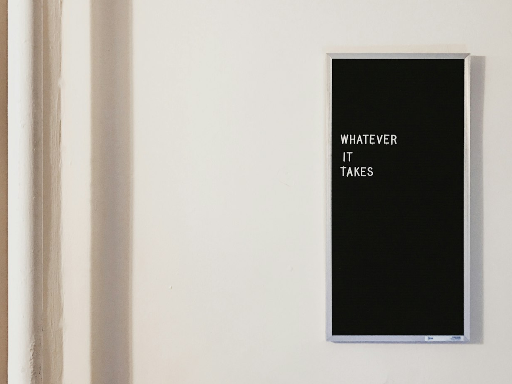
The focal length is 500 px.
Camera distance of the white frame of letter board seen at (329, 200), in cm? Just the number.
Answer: 103.9
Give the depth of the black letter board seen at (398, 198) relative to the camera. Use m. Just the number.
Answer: 1.042
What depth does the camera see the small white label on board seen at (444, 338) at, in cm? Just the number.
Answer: 103.9
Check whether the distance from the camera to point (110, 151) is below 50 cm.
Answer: No
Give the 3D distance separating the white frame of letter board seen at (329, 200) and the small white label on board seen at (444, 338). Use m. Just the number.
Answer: 0.374
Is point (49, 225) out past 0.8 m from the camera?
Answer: Yes
